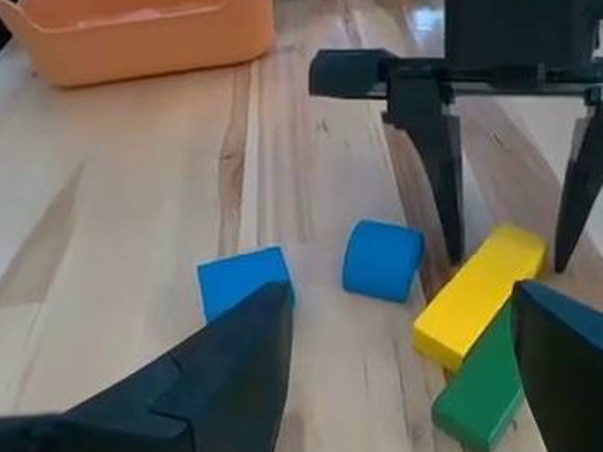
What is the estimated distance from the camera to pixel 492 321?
22.4cm

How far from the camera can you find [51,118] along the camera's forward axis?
1.372 feet

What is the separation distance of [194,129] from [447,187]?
19.5cm

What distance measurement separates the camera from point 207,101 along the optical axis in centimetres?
40.7

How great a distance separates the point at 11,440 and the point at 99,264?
27.6 cm

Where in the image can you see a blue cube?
(239,283)

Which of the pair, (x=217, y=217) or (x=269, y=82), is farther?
(x=269, y=82)

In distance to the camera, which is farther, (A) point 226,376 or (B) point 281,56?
(B) point 281,56

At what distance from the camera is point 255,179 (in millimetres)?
334

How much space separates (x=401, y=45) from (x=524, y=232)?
232 mm

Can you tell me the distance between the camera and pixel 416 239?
0.851ft

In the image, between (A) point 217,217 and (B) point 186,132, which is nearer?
(A) point 217,217

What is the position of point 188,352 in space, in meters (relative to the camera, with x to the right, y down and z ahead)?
(-0.015, 0.017, 0.078)

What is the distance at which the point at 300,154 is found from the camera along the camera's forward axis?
0.346 metres

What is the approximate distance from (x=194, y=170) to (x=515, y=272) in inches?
7.86

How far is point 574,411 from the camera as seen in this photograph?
79mm

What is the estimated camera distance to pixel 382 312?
0.252m

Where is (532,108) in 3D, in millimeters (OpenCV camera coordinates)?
(150, -76, 350)
